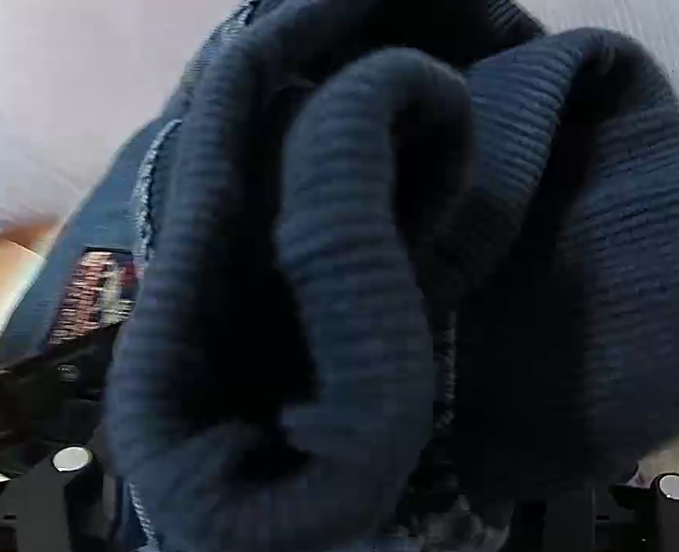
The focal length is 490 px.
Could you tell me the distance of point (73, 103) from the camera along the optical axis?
580mm

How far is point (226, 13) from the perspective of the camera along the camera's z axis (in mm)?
423

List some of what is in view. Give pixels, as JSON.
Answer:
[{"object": "dark ribbed waistband", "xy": [465, 274]}]

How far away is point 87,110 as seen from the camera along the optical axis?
1.908 feet

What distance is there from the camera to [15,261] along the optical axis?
2.287ft

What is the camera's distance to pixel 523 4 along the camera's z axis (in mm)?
307

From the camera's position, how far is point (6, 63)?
0.553 m
